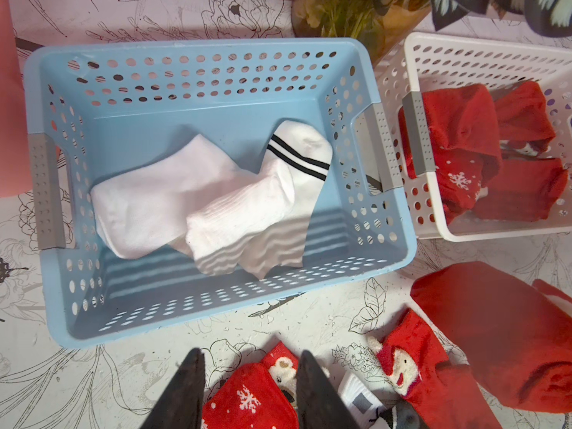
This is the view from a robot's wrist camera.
Q: Lateral offset, tool tip to the blue basket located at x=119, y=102?
(a) right: 13.3cm
(b) left: 13.3cm
A: b
Q: Lateral offset, tool tip to the red snowflake sock located at x=250, y=417?
A: left: 0.1cm
Q: Lateral offset, tool tip to the plain white sock located at x=145, y=201?
(a) right: 10.5cm
(b) left: 10.5cm
A: b
